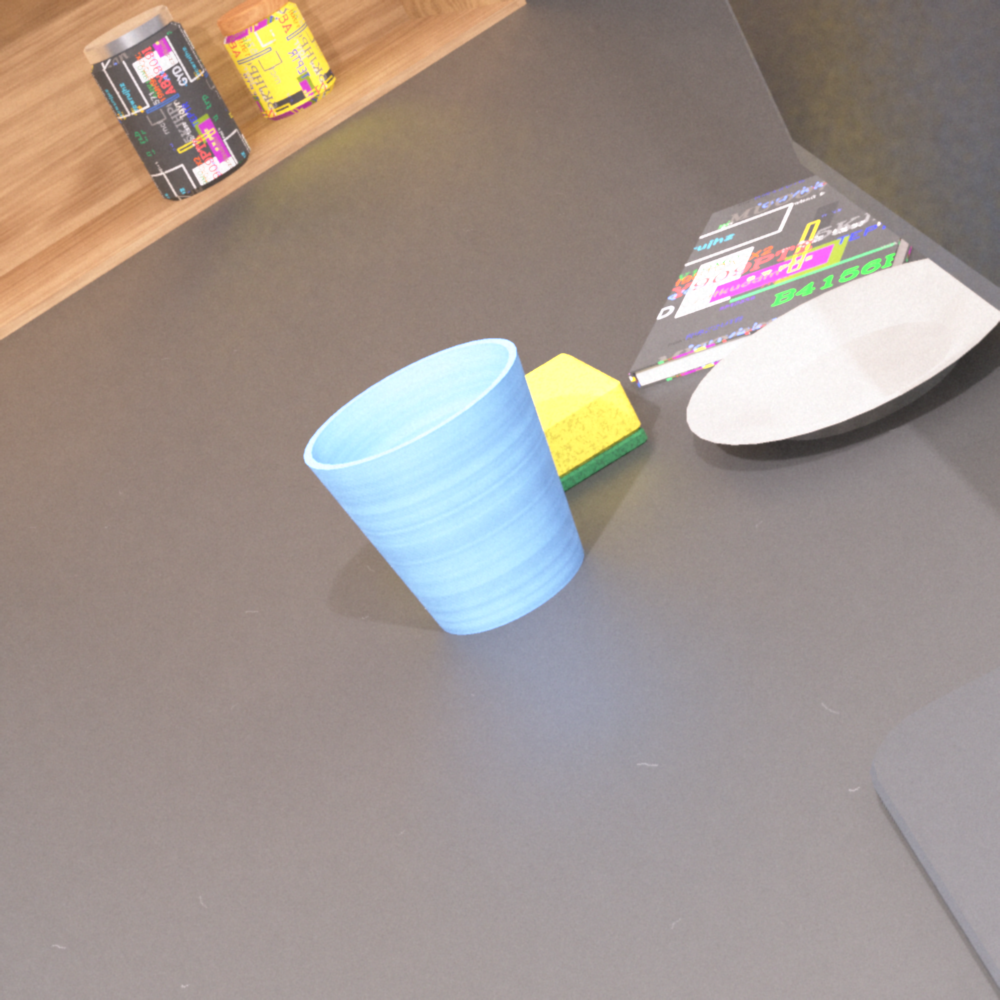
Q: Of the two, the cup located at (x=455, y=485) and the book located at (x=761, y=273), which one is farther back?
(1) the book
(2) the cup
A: 1
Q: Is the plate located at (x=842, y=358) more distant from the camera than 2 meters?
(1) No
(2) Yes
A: 1
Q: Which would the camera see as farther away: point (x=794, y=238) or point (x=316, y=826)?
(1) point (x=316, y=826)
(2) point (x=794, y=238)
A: 2
